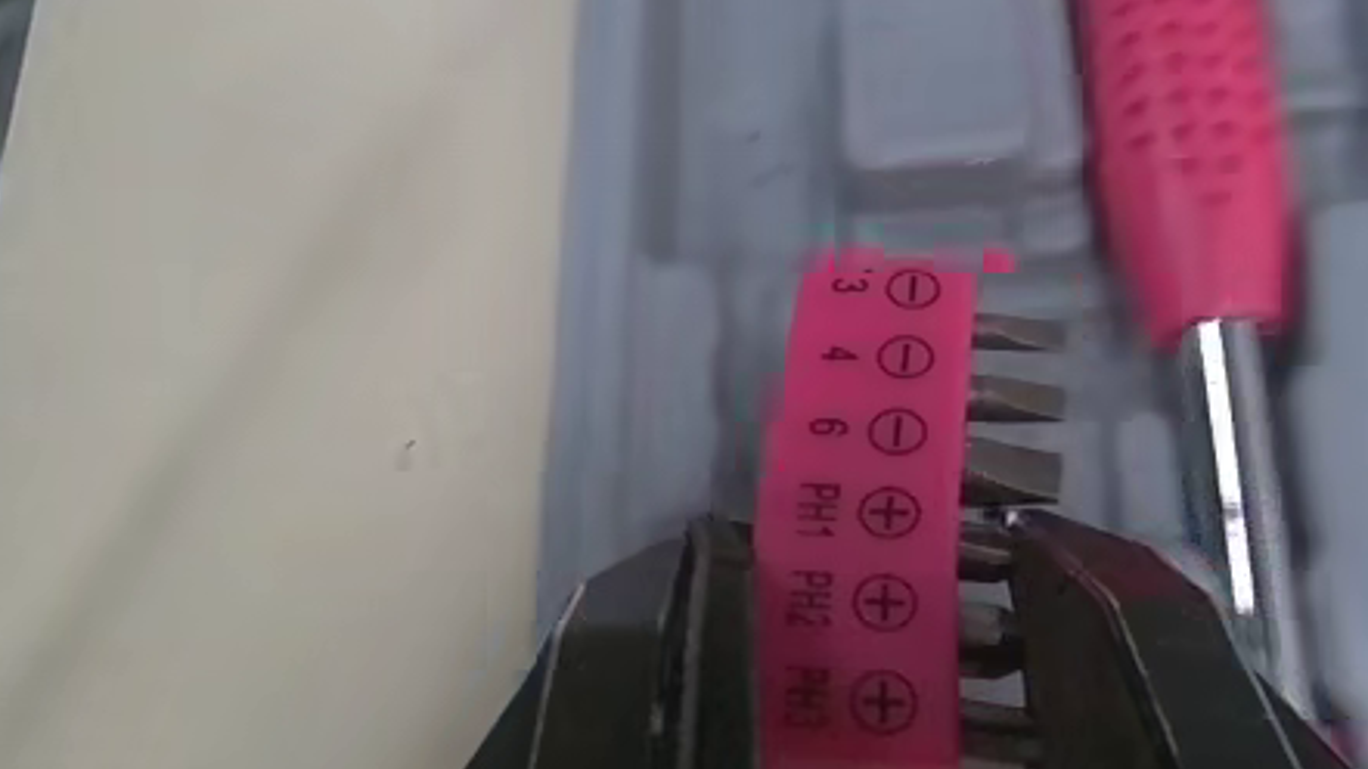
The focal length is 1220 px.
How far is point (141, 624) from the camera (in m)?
0.14
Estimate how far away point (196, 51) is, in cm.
17.0
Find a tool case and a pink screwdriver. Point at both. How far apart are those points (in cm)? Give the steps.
Tool case: pixel (801, 88), depth ≈ 15.2 cm
Pink screwdriver: pixel (1195, 187), depth ≈ 13.1 cm
Offset across the image ≈ 4.5 cm
Depth offset = 15.2 - 13.1 = 2.1 cm
Straight-line distance = sqrt(offset across the image^2 + depth offset^2) = sqrt(4.5^2 + 2.1^2) = 5.0 cm
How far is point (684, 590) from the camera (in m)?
0.08
